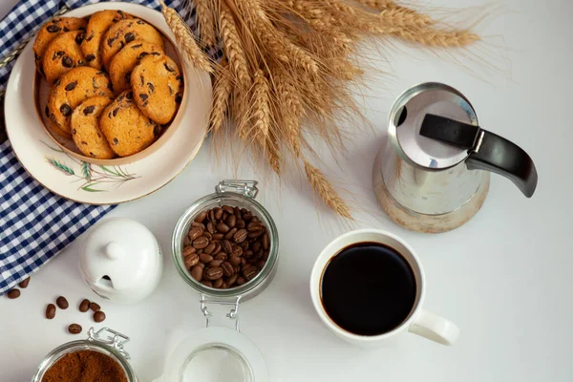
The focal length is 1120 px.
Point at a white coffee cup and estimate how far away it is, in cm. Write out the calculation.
Location: (415, 315)
Edges: (322, 252), (454, 340)
Span in pixels = sqrt((454 - 322)^2 + (340 - 252)^2) = 159 px
Actual span ≈ 13.5 cm
Distance from the camera = focal length * actual span / span in pixels = 1120 * 13.5 / 159 = 95.1 cm
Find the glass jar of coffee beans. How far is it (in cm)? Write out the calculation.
Location: (226, 243)
Edges: (222, 298), (233, 180)
Span in pixels = sqrt((233 - 222)^2 + (298 - 180)^2) = 119 px
Actual span ≈ 10.8 cm
Distance from the camera = focal length * actual span / span in pixels = 1120 * 10.8 / 119 = 101.6 cm
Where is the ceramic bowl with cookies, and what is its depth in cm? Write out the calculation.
Location: (107, 86)
Edges: (50, 21), (160, 145)
Span in pixels = sqrt((160 - 50)^2 + (145 - 21)^2) = 166 px
Actual span ≈ 15.1 cm
Distance from the camera = focal length * actual span / span in pixels = 1120 * 15.1 / 166 = 101.9 cm
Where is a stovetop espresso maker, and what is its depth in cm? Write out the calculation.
Location: (442, 161)
Edges: (377, 156), (534, 167)
Span in pixels = sqrt((534 - 377)^2 + (167 - 156)^2) = 157 px
Actual span ≈ 13.0 cm
Distance from the camera = focal length * actual span / span in pixels = 1120 * 13.0 / 157 = 92.7 cm
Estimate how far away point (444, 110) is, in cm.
92.1
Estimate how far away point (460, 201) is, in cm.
98.3
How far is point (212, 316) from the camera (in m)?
1.047
